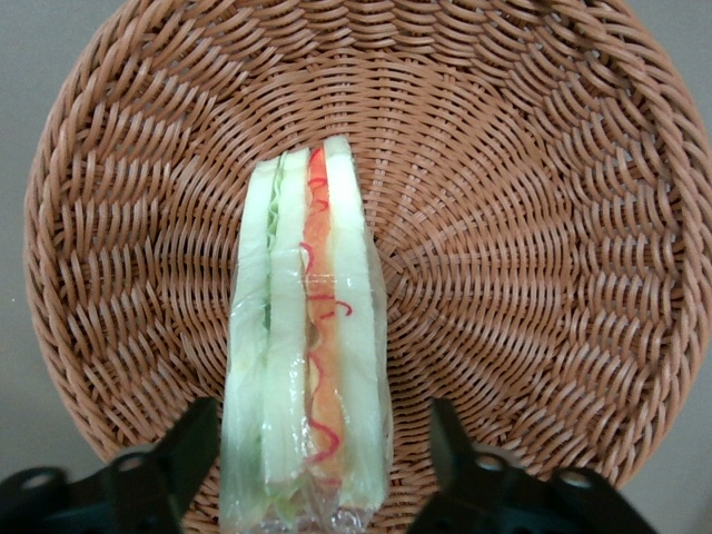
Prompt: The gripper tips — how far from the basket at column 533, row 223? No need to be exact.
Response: 14 centimeters

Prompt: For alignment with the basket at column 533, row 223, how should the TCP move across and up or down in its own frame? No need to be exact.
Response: right by 10 centimeters; up by 7 centimeters

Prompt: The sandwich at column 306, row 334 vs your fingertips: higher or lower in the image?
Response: higher

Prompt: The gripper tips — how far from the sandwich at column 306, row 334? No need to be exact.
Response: 4 centimeters

